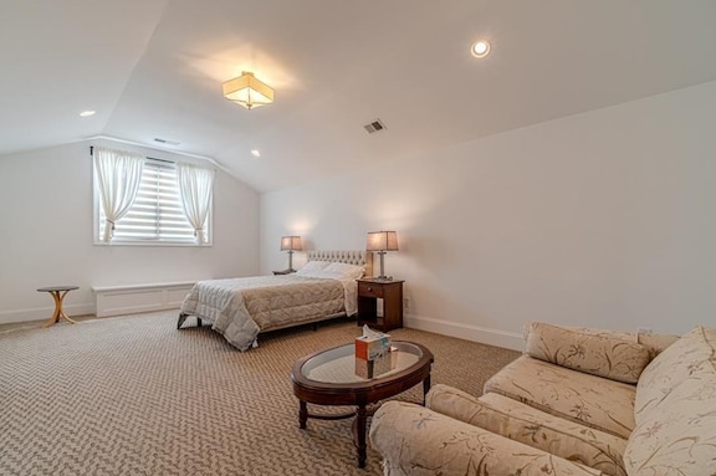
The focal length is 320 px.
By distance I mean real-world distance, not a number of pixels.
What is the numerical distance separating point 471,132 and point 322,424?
11.2 feet

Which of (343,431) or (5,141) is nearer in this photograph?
(343,431)

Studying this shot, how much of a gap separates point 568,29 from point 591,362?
2.52 meters

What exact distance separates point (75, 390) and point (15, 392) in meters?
0.44

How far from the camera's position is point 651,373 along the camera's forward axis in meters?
1.44

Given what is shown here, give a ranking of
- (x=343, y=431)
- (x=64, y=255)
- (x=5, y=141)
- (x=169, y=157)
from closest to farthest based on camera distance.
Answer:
(x=343, y=431)
(x=5, y=141)
(x=64, y=255)
(x=169, y=157)

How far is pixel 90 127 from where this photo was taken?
4.65 m

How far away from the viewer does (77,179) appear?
524 cm

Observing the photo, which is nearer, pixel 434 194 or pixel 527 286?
pixel 527 286

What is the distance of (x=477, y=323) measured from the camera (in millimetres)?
3870

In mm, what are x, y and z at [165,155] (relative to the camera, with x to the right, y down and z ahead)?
(-3687, -1563, 6186)

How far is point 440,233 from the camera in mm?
4244

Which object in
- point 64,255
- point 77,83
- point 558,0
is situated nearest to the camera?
point 558,0

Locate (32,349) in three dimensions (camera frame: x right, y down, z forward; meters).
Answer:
(-3.58, 1.24, 3.46)

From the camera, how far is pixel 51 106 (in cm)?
345

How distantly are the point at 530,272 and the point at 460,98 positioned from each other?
2.00 meters

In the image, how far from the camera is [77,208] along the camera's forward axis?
5.23 metres

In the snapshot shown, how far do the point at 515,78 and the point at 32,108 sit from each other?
4.89 metres

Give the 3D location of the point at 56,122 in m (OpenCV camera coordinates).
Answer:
(-3.76, -1.44, 4.00)

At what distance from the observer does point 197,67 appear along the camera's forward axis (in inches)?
134

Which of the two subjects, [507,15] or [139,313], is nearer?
[507,15]

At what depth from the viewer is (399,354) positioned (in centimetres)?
232

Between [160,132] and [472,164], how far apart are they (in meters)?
4.79
